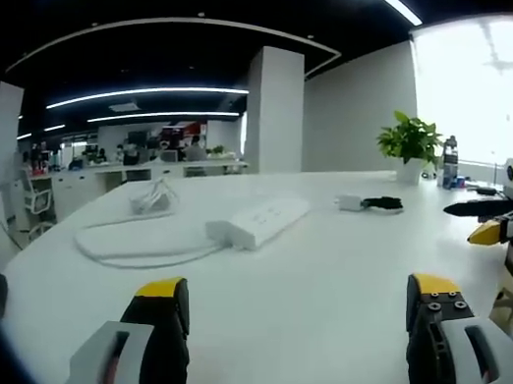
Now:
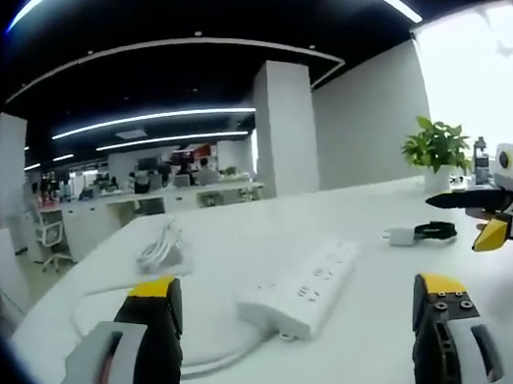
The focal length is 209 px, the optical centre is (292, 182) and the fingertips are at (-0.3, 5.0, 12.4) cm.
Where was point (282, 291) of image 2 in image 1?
[241, 215]
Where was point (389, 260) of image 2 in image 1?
[337, 219]
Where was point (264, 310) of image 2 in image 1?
[224, 226]
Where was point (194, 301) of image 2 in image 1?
[173, 226]
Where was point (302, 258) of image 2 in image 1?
[263, 202]
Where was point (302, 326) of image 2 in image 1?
[249, 237]
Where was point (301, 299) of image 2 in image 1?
[253, 220]
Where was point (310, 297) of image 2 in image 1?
[261, 221]
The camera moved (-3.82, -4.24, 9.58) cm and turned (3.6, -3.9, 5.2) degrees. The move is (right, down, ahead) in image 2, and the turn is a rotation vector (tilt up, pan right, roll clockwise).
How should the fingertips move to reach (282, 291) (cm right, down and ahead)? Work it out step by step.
Match in image 1: (241, 215)
Lens distortion: too large to triangulate
Estimated depth ≈ 19.9 cm
Right of the camera ≈ -1.0 cm
Down from the camera ≈ 11.6 cm
From the fingertips = (right, down, depth) - fingertips = (-1.0, 11.6, 19.9) - (-0.3, 5.0, 12.4) = (-0.7, 6.6, 7.5) cm
Between the fingers? no
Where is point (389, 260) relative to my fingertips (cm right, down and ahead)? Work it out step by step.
Match in image 1: (337, 219)
Lens distortion: too large to triangulate
Estimated depth ≈ 29.7 cm
Right of the camera ≈ 15.9 cm
Down from the camera ≈ 12.7 cm
From the fingertips = (right, down, depth) - fingertips = (15.9, 12.7, 29.7) - (-0.3, 5.0, 12.4) = (16.2, 7.7, 17.3) cm
Between the fingers? no
